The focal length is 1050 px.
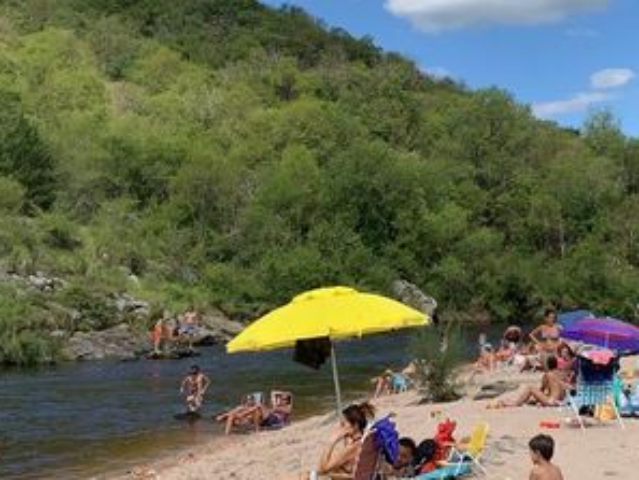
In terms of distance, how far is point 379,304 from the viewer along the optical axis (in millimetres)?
13216

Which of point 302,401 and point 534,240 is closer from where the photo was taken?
point 302,401

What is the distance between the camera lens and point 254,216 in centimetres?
5942

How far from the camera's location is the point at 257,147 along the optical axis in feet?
237

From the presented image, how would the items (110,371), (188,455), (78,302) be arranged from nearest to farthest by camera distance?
(188,455) < (110,371) < (78,302)

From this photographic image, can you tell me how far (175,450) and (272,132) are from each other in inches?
2252

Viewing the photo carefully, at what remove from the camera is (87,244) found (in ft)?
166

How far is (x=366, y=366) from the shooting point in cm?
3210

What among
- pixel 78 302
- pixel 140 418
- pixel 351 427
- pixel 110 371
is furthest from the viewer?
pixel 78 302

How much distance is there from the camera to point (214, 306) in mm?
50685

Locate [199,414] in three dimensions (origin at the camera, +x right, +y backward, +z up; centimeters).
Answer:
(-255, -2331, -374)

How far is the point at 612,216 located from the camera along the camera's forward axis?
63.2m

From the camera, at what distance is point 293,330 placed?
12.8 meters

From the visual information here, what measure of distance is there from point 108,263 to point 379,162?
20.6 meters

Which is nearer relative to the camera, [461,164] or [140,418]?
[140,418]

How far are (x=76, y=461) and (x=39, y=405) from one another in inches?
278

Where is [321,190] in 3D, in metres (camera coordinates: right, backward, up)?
(0.19, -62.79, 2.98)

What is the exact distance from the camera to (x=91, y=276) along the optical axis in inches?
1743

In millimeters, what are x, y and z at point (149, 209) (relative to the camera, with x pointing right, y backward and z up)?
(-9711, -61785, 1805)

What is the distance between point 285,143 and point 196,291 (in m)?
26.3

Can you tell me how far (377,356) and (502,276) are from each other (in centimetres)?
2639

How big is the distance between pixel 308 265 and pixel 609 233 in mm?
19366

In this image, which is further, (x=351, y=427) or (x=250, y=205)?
(x=250, y=205)
